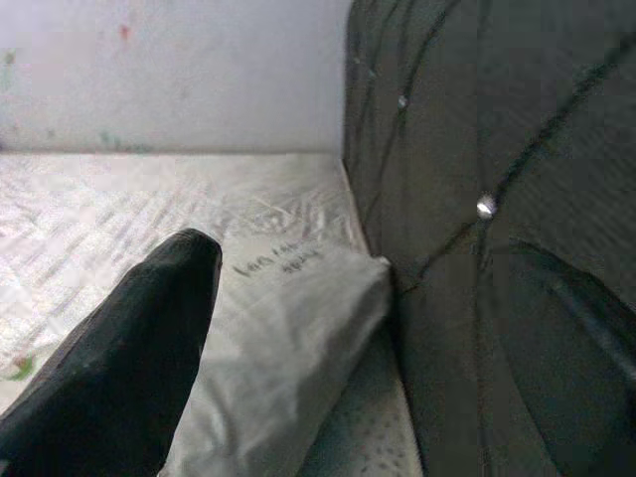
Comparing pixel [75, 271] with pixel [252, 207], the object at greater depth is pixel [252, 207].
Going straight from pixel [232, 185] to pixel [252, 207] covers 6.5 in.
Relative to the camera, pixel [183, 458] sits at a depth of 13.8 in.
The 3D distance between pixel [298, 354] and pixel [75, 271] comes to 23.8 in.
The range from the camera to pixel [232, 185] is 47.8 in.
